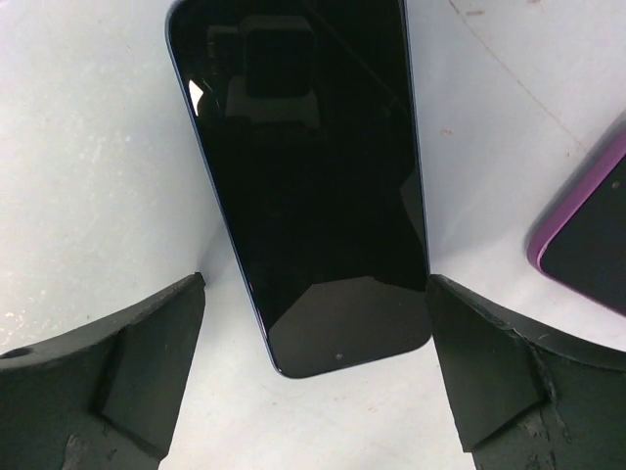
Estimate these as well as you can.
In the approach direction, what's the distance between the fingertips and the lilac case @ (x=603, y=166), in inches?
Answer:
1.0
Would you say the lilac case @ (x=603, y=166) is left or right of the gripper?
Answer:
right
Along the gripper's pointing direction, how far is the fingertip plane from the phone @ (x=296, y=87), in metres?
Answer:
0.031
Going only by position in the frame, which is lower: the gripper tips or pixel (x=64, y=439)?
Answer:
Pixel (x=64, y=439).
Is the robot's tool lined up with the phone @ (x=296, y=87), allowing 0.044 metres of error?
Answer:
No.
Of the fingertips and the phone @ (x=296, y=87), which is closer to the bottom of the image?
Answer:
The fingertips.
